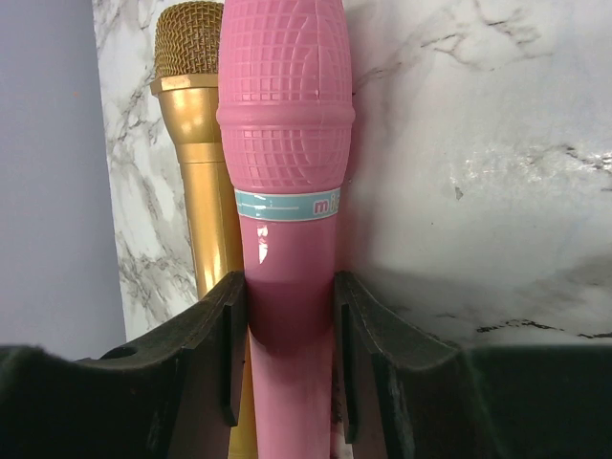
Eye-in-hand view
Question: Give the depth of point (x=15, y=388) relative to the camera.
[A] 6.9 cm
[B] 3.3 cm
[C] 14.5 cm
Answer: B

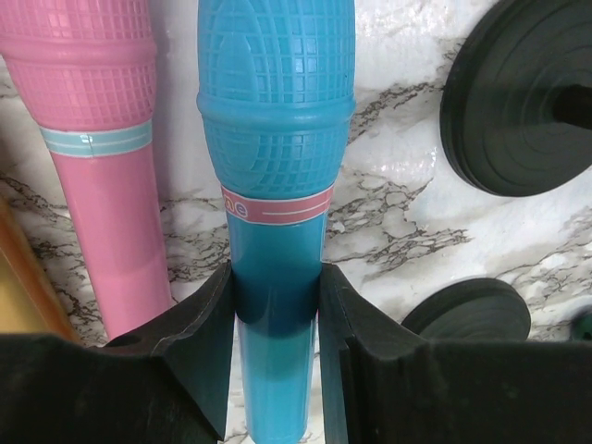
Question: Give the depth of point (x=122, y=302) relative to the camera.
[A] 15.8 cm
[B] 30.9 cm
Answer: A

